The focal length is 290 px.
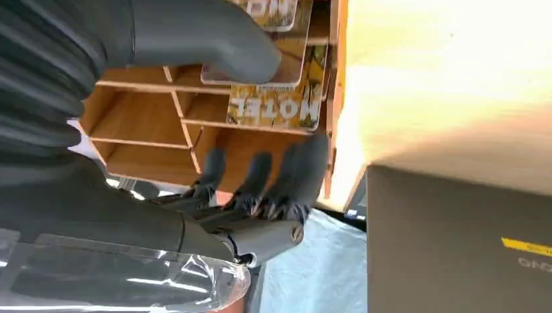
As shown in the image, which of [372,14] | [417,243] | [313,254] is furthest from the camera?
[313,254]

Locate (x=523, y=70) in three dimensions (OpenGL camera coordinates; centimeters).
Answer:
(19.6, 6.9, -22.7)

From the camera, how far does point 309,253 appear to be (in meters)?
0.60

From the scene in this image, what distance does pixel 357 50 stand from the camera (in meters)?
0.24

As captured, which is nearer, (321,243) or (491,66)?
(491,66)

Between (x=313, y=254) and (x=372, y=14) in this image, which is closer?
(x=372, y=14)

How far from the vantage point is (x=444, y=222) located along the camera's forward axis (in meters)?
0.33

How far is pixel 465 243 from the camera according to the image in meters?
0.30

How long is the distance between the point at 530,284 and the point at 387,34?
267 mm

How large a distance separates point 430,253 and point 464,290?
0.04 m

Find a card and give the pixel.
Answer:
(274, 106)

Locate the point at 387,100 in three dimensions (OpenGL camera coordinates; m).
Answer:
(0.112, 0.056, -0.289)

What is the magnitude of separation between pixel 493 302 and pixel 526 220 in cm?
14.3

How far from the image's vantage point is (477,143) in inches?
12.50

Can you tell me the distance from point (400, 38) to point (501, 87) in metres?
0.10

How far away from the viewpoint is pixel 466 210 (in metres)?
0.35

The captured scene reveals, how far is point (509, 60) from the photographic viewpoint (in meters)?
0.22

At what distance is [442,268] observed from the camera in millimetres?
279
